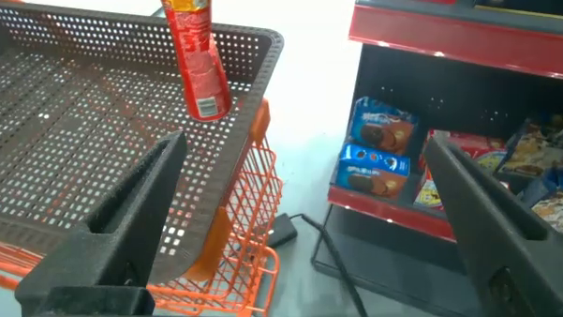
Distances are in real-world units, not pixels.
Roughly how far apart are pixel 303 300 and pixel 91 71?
36.71 inches

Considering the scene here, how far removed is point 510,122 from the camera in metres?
0.662

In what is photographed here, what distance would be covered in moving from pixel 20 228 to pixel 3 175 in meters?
0.168

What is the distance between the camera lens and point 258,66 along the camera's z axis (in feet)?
1.533

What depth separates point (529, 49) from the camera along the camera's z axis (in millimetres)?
347

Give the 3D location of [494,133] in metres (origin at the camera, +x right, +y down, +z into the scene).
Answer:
(0.464, -0.054, 0.675)

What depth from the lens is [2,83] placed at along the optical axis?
48.6 cm

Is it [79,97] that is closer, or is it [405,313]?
[79,97]

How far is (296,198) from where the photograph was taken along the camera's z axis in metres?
1.319

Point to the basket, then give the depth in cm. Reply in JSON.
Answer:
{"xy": [66, 111], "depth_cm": 45.5}

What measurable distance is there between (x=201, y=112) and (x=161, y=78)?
0.460ft

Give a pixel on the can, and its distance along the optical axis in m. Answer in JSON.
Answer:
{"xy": [195, 54], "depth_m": 0.348}

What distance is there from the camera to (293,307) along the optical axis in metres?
1.052

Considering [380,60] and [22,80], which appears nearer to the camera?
[22,80]

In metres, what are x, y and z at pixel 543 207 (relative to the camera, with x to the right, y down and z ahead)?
(0.495, 0.093, 0.583)

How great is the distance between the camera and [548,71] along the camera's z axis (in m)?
0.352

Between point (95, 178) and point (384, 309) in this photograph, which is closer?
point (95, 178)

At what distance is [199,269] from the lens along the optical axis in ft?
0.856

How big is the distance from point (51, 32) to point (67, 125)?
7.59 inches
